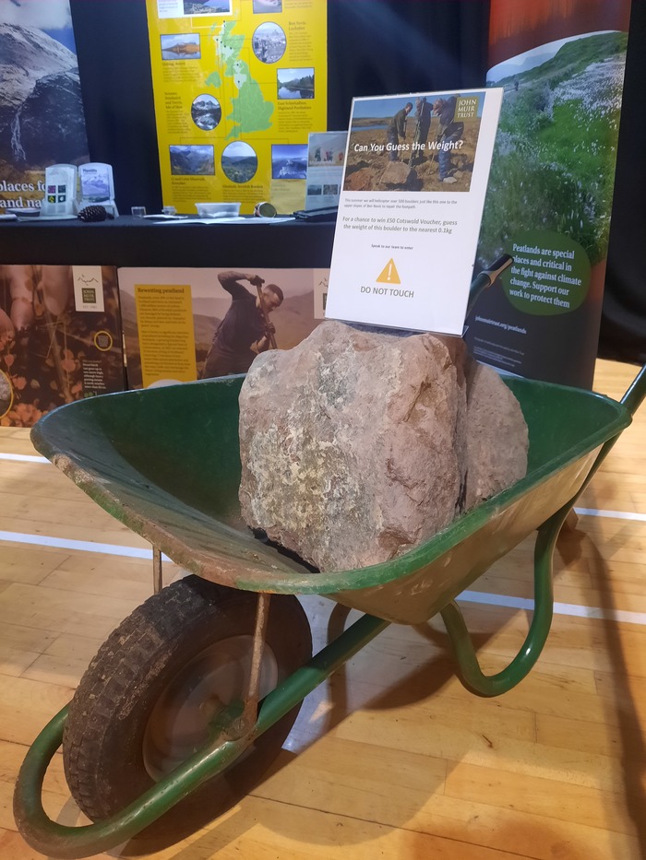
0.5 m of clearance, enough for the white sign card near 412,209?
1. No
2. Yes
2
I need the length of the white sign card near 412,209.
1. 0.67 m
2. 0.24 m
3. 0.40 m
3
